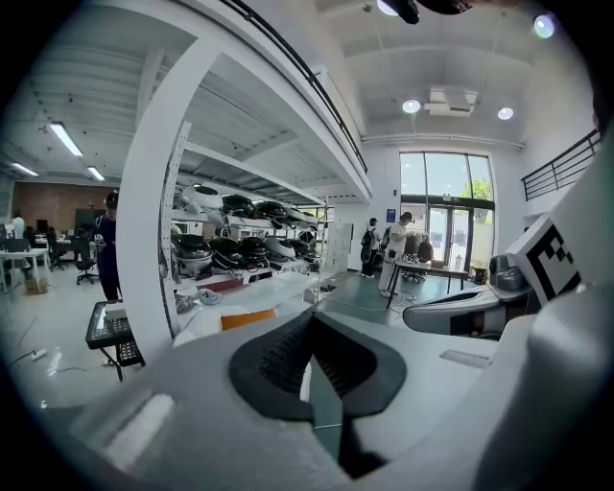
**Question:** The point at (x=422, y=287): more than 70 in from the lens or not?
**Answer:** Yep

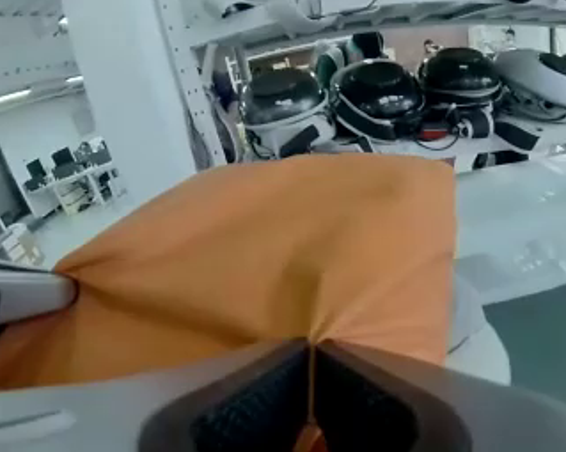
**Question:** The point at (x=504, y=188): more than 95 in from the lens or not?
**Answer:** Nope

